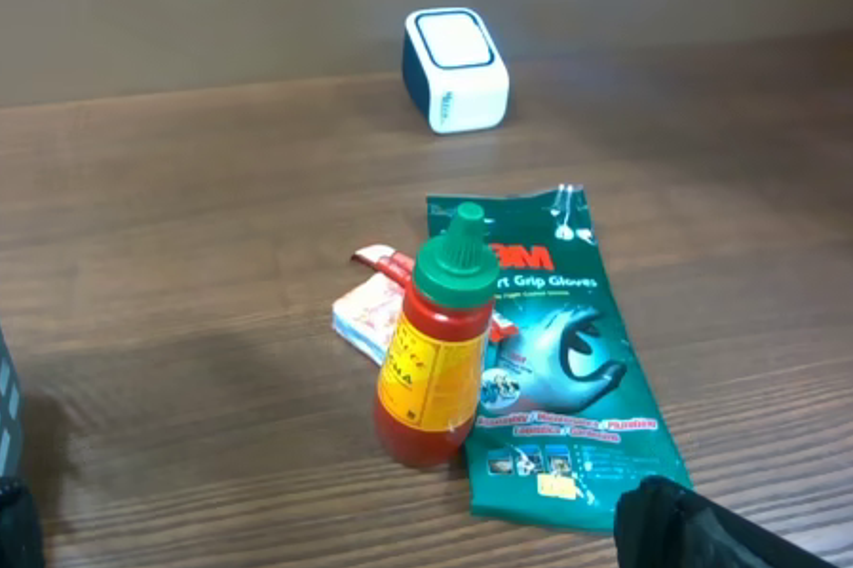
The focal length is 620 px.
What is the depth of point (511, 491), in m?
0.36
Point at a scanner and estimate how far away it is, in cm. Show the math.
Position in the image: (456, 71)
Edges: (456, 8), (456, 132)
Size in the image = 132 - 8 = 124 px
True size: about 13.8 cm
Distance from the camera = focal length * true size / size in the image = 620 * 13.8 / 124 = 69.0 cm
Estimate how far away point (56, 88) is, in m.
0.69
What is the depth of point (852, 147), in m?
0.66
